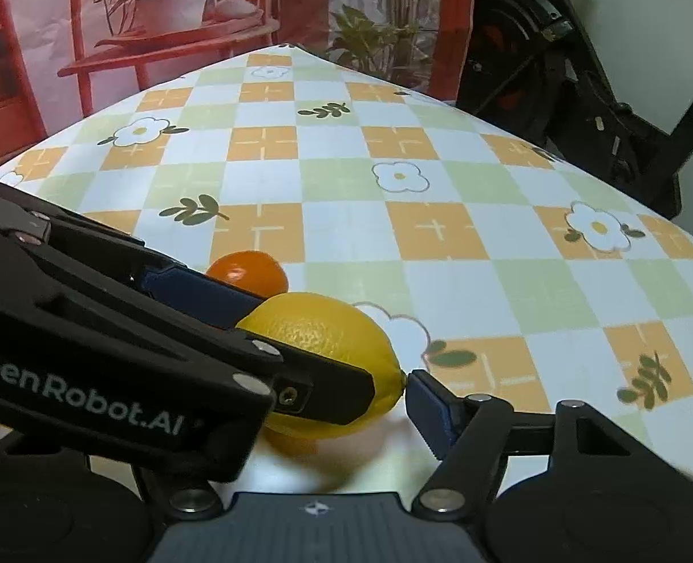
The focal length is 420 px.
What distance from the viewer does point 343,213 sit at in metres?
0.27

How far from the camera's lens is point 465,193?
288 mm

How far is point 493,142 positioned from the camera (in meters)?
0.35

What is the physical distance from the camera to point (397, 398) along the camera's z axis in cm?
13.7

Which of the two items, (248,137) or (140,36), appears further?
(140,36)

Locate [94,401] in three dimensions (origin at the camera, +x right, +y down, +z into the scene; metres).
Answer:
(-0.043, 0.021, 0.063)

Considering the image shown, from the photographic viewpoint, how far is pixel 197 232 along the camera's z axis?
0.814ft

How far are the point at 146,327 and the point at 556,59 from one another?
1.08 metres

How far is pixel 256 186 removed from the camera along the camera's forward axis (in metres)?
0.28

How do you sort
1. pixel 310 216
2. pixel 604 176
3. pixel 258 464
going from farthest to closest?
1. pixel 604 176
2. pixel 310 216
3. pixel 258 464

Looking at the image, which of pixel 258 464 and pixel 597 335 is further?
pixel 597 335

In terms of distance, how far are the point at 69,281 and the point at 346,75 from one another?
42.9cm

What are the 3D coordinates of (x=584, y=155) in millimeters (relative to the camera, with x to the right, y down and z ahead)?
(576, -295, 874)

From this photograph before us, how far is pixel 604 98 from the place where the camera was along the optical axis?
0.61 m

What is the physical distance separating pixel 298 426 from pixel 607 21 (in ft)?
4.31

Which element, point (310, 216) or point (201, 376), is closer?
point (201, 376)

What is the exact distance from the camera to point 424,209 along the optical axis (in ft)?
0.89

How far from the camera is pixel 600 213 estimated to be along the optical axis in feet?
0.94

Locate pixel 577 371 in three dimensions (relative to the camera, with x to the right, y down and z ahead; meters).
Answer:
(0.119, 0.046, 0.192)

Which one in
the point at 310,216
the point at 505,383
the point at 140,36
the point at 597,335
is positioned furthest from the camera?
the point at 140,36

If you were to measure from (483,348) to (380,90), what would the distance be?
0.31 metres

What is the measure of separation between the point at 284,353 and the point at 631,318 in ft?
0.71

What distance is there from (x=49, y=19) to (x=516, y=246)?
0.84 m
